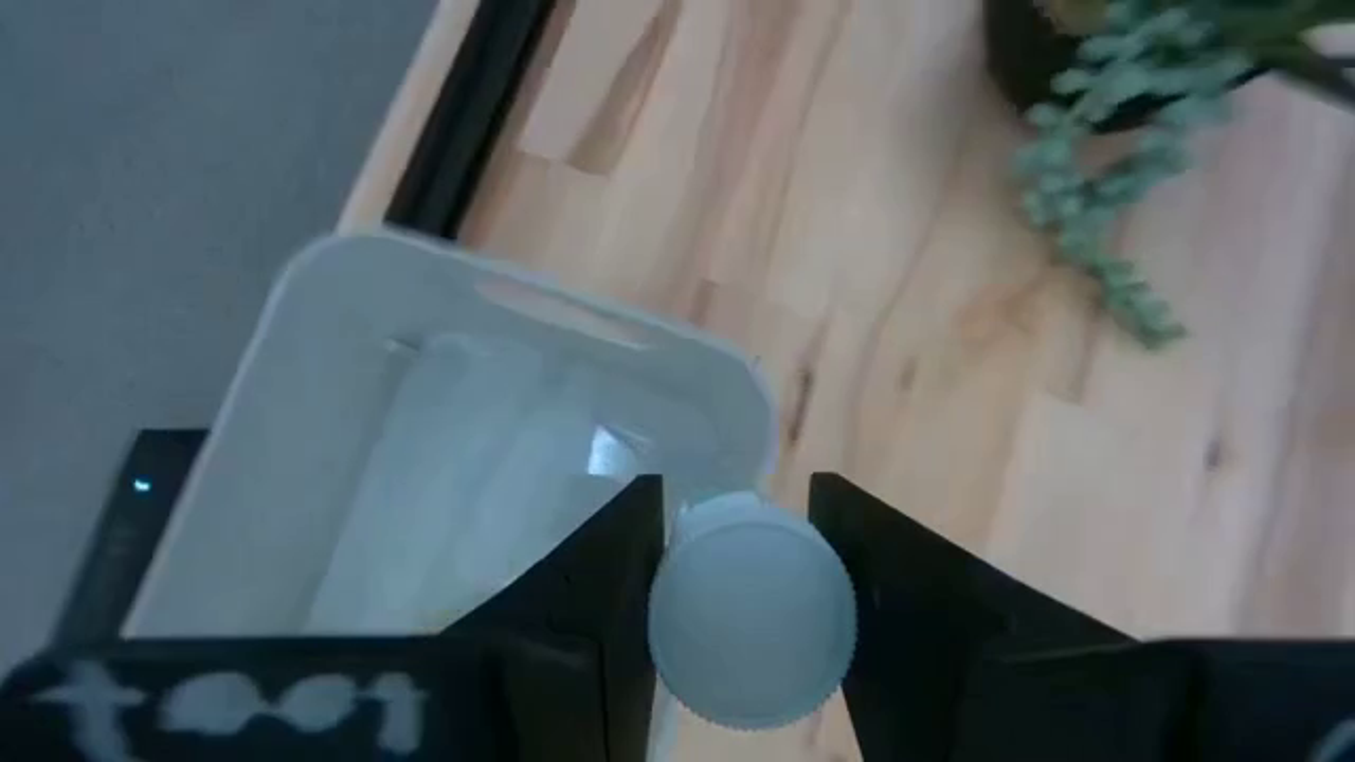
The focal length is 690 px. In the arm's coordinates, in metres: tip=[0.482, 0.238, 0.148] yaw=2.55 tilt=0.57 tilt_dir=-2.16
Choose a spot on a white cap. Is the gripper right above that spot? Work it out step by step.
White cap: pixel (754, 614)
Spot straight below the gripper: (746, 507)
Error right in the image ~ -0.002 m
Error up in the image ~ -0.013 m
Image right, in the arm's axes = (cos(yaw), sin(yaw)) = (cos(2.55), sin(2.55)) = (-0.830, 0.558)
Image up, in the arm's axes = (-sin(yaw), cos(yaw)) = (-0.558, -0.830)
Move = error right * image right + error up * image up = -0.002 * (-0.830, 0.558) + (-0.013) * (-0.558, -0.830) = (0.009, 0.010) m
New position = tip + move = (0.482, 0.238) + (0.009, 0.010) = (0.491, 0.248) m
Distance to move = sqrt(0.009**2 + 0.010**2) = 0.013 m
Lined up (within 0.02 m)? 0.013 < 0.02, so yes
